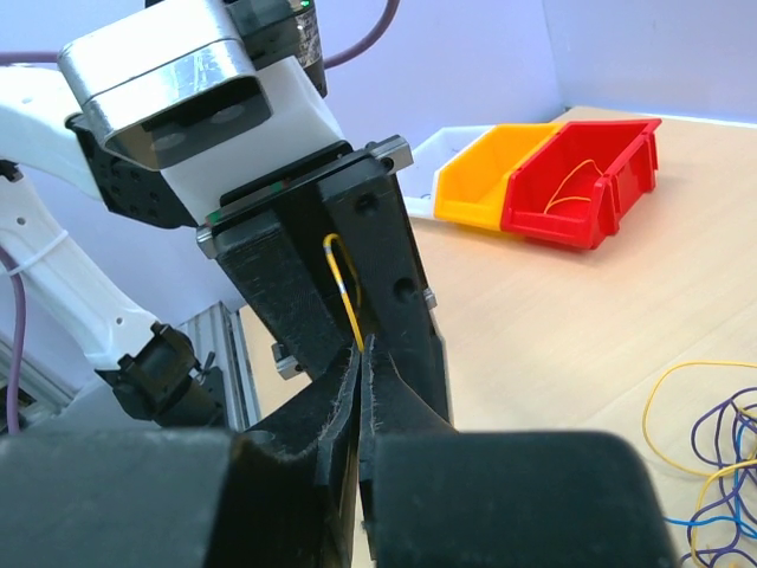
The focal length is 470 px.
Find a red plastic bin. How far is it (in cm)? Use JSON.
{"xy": [571, 194], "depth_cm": 62.0}
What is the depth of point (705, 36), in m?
0.58
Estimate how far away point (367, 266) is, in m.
0.16
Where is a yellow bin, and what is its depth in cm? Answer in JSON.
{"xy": [471, 184], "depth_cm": 69.7}
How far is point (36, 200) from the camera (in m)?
0.41
